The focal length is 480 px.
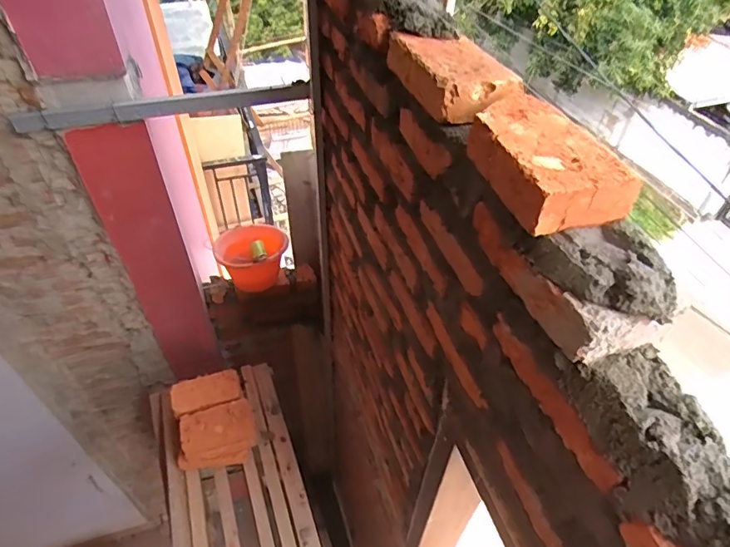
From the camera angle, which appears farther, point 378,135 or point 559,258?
point 378,135

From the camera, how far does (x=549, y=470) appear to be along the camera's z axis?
1.598ft

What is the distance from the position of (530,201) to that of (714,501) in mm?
261

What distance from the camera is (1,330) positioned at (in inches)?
63.97

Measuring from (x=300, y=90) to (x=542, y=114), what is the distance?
886 mm

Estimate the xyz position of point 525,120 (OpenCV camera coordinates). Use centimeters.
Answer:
(16.3, -15.5, 48.5)

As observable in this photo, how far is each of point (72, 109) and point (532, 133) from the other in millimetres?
1167

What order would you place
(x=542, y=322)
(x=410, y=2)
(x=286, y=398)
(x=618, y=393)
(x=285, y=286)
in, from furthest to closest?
1. (x=286, y=398)
2. (x=285, y=286)
3. (x=410, y=2)
4. (x=542, y=322)
5. (x=618, y=393)

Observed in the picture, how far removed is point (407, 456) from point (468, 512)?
0.173m

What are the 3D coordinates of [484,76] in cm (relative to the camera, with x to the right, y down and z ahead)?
(14.1, -23.4, 56.6)

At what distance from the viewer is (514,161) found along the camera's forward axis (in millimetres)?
433

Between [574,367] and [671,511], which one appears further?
[574,367]

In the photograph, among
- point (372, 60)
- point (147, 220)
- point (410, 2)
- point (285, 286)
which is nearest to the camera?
point (410, 2)

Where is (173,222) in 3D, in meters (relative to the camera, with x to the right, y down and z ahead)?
(-0.613, -0.163, 1.530)

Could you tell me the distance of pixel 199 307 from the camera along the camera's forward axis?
1921 mm

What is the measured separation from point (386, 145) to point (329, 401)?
1850 millimetres

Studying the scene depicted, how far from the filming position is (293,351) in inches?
89.12

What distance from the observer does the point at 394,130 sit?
0.733 metres

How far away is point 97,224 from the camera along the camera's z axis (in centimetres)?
144.5

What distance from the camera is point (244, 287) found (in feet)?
6.194

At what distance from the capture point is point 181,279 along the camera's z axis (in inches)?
69.60

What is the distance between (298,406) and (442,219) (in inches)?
81.06
